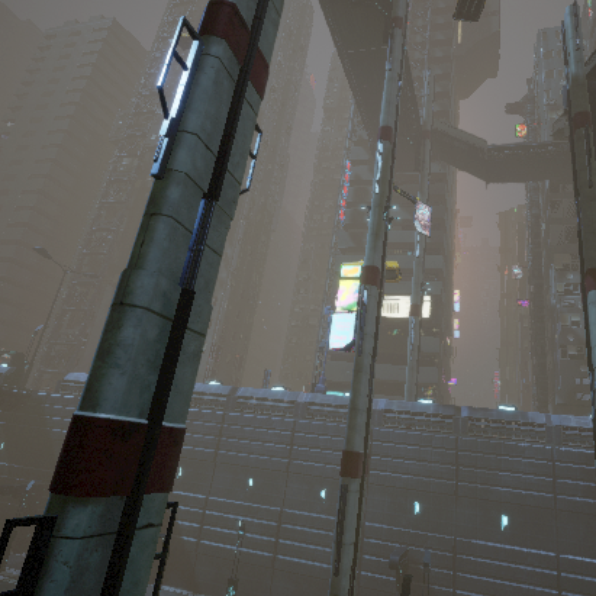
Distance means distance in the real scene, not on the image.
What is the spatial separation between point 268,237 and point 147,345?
63.6 metres

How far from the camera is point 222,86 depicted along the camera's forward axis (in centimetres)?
1001

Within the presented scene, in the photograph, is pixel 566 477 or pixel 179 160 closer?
pixel 179 160

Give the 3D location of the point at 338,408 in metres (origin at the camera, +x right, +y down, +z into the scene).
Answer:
(3.29, 8.22, 35.82)

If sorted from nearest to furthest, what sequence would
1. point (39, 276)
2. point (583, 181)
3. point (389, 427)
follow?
point (583, 181), point (389, 427), point (39, 276)

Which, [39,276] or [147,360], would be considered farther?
[39,276]

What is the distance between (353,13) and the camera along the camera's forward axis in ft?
111

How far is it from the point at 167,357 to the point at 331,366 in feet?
134

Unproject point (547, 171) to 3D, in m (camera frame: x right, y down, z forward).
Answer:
(25.00, -12.65, 42.91)

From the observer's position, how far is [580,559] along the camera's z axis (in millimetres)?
26837

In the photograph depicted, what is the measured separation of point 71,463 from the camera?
7.52 metres

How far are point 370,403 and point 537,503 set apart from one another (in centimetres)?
1498

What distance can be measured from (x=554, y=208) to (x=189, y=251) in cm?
4619

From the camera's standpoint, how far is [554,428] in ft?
97.3

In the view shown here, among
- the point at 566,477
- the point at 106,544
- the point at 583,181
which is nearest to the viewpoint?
the point at 106,544

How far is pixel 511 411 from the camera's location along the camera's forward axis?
1239 inches

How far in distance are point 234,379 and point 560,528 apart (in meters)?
43.4

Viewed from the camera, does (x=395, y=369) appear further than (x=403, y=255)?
No

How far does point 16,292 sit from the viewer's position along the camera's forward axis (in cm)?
7692

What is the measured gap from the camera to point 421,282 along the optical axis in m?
39.1

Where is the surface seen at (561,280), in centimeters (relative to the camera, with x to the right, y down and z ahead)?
(2561, -172, 4214)

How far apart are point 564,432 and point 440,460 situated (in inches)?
330

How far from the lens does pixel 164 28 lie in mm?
79508
